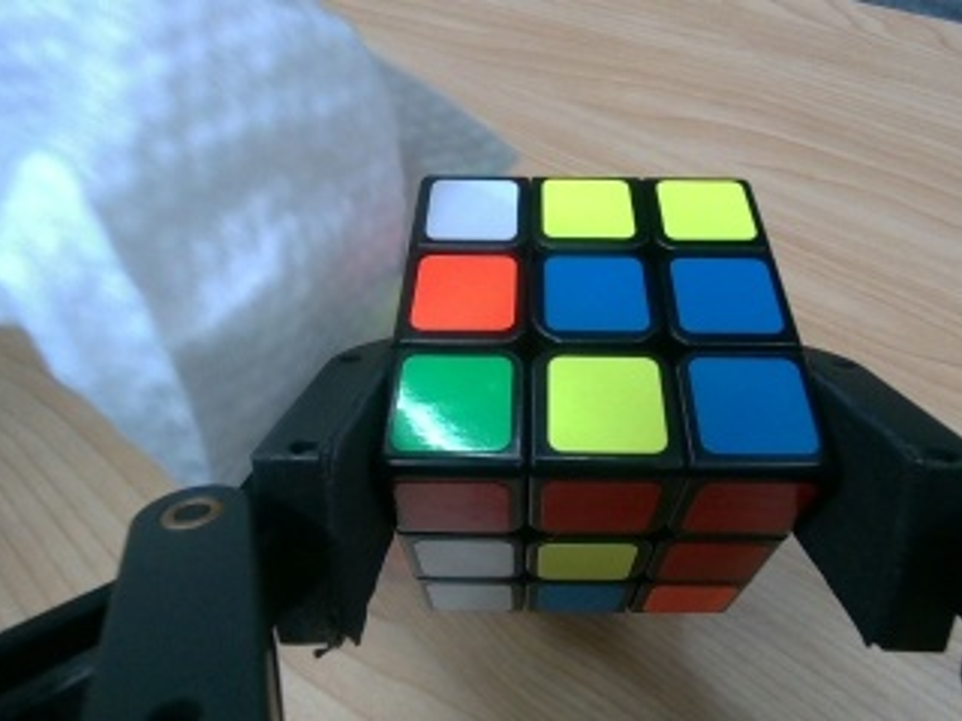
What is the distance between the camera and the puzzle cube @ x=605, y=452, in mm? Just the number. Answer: 69
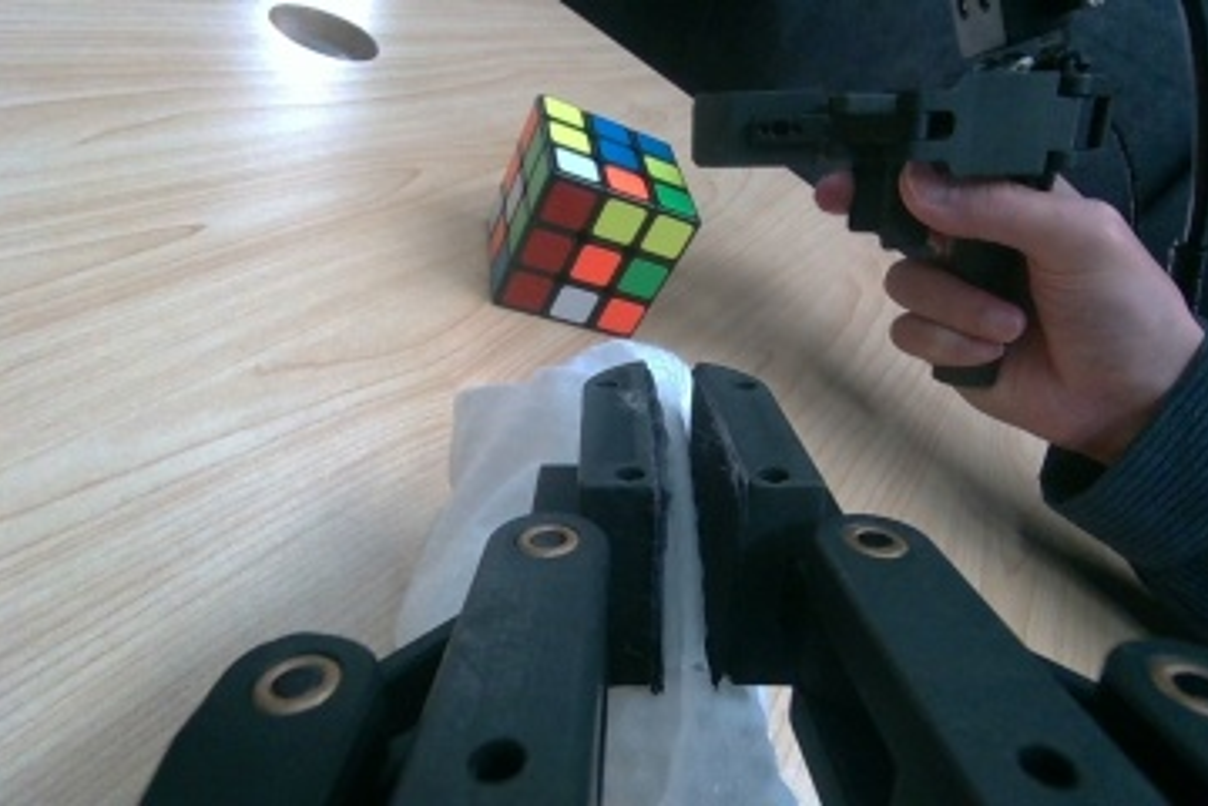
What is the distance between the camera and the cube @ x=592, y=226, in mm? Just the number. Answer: 244
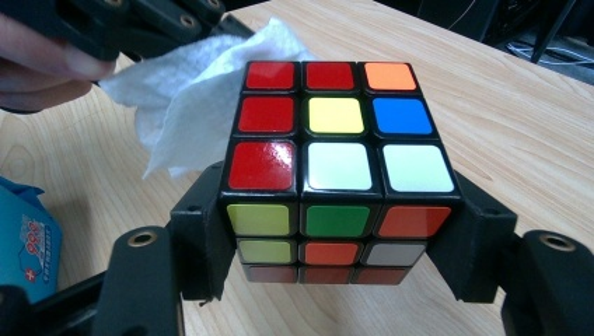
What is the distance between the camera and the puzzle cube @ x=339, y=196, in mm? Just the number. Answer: 61
